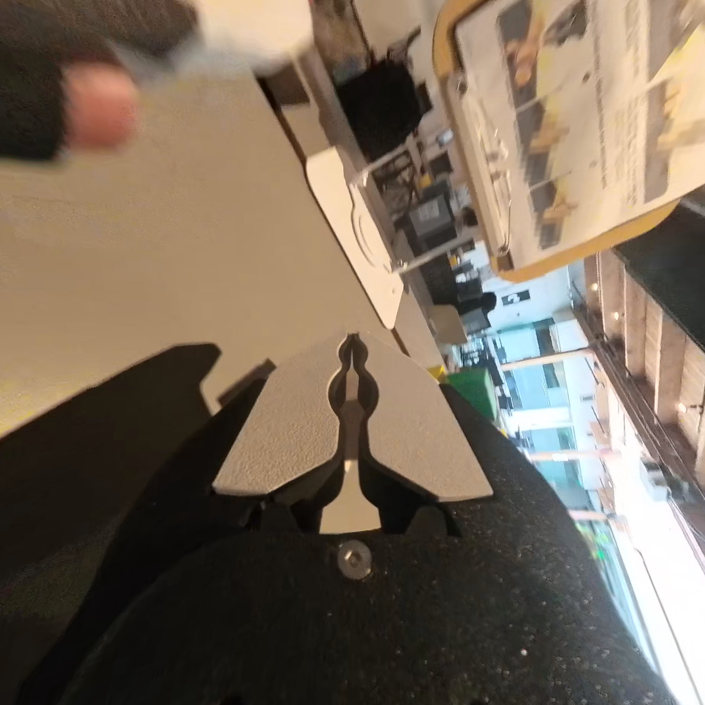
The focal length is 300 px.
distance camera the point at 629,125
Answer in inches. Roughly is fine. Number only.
13
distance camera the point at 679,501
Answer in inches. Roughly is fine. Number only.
178
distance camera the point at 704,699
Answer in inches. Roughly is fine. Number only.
149
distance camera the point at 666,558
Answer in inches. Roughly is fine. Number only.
180
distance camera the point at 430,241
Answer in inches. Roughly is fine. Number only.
97
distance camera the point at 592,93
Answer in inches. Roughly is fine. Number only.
13
